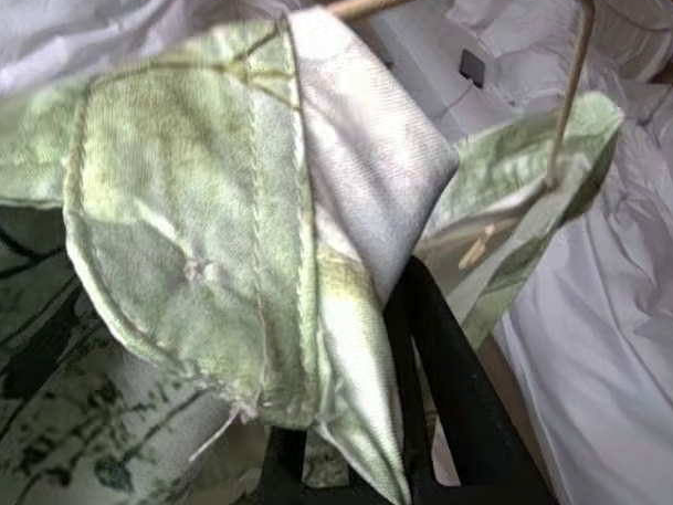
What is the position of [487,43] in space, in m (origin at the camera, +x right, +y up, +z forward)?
(0.400, 0.554, 1.963)

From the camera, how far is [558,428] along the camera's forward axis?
135.2 centimetres

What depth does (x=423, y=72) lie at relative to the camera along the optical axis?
178.6 cm

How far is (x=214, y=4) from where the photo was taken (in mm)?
1032

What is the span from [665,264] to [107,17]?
3.846 feet

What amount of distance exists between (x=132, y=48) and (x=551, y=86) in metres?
1.10

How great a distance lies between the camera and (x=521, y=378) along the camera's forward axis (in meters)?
1.43

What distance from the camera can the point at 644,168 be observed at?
5.809ft

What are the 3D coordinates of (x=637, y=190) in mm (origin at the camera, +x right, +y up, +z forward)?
(682, 138, 1670)

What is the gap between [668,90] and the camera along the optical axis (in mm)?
2058

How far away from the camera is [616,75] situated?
184.3cm

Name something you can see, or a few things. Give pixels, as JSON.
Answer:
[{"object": "shirt", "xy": [188, 228]}]

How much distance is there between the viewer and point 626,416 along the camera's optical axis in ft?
4.14
